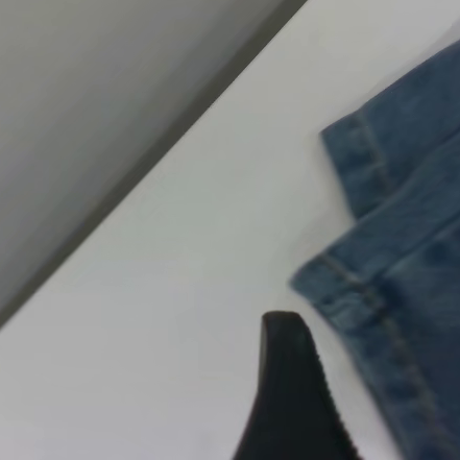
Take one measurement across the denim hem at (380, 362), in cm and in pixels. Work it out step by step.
Actual size ≈ 2.2 cm
Edges: (362, 375), (407, 345)
Size in the image = √((407 − 362)² + (375 − 345)²) = 54 px
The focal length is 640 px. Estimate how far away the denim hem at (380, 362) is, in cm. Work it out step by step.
Depth = focal length × actual size / size in the image = 640 × 2.2 / 54 = 26.1 cm
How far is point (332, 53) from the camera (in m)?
0.28
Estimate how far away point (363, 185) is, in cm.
26.8
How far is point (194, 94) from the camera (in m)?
0.39
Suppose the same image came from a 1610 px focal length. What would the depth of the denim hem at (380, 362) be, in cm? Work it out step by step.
Depth = focal length × actual size / size in the image = 1610 × 2.2 / 54 = 65.6 cm
